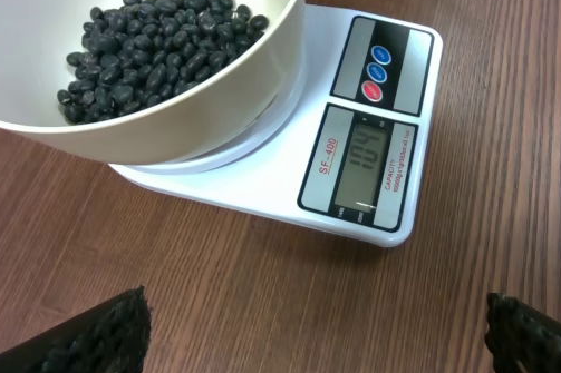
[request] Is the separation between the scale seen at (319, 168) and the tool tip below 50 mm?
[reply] no
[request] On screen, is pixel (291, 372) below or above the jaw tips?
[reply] below
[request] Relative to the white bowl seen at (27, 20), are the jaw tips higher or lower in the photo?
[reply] lower
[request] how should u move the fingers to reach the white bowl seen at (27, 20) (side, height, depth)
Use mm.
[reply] left by 159 mm, up by 67 mm, forward by 139 mm
